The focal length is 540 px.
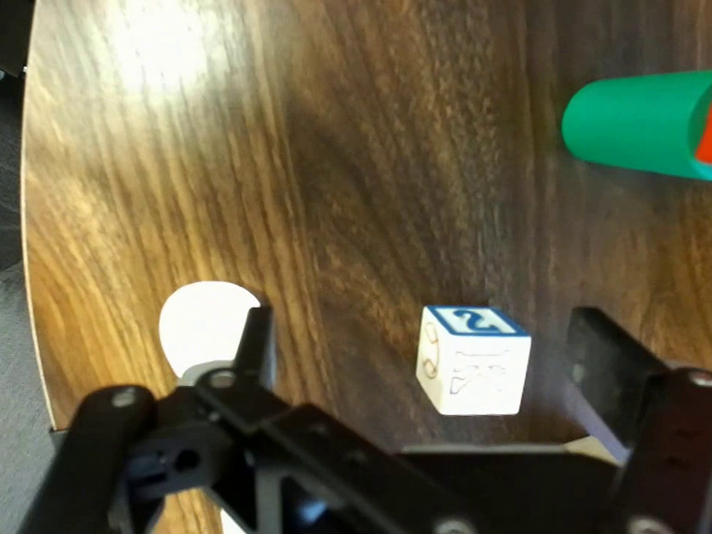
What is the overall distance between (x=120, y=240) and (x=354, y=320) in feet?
0.299

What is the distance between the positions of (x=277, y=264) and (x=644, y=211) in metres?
0.145

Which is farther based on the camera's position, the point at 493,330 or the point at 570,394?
the point at 570,394

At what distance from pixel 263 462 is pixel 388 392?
136 mm

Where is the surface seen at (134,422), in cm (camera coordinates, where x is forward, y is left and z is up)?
(9.7, 4.1, -2.9)

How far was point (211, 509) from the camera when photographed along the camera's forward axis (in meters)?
0.225

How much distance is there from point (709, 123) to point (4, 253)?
1340mm

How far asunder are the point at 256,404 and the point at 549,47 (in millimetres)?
163

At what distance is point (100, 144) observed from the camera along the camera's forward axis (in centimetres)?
17.6

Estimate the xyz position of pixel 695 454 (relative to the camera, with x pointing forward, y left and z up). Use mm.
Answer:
(91, -54, -30)

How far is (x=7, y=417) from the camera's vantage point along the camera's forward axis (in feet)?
2.802

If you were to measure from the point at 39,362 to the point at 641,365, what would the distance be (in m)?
0.194

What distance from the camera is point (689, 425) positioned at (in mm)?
98

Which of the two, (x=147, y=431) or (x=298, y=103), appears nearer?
(x=147, y=431)

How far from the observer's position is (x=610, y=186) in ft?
0.708

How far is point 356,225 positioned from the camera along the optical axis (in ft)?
0.660

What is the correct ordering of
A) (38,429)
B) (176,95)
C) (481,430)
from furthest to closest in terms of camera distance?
(38,429), (481,430), (176,95)

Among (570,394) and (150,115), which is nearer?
(150,115)

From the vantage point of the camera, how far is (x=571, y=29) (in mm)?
195

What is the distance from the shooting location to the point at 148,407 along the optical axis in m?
0.103

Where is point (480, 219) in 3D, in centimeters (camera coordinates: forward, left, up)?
(21.0, -4.7, 1.8)

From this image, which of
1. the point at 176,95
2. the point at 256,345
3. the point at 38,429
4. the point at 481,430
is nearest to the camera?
the point at 256,345

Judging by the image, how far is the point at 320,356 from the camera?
21.4 cm
